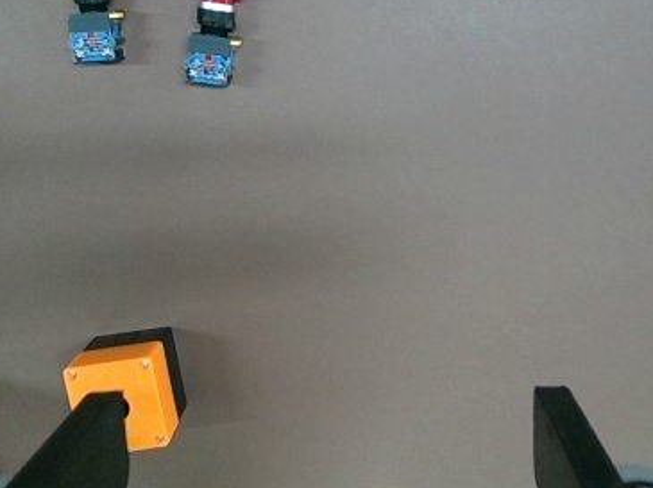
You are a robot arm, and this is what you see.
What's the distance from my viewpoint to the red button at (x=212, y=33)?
55 cm.

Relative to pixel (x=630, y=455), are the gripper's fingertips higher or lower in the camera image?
Higher.

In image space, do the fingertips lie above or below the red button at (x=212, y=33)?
Below.

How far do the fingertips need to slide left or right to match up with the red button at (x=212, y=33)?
Left by 12 cm.

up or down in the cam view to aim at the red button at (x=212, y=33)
Up.

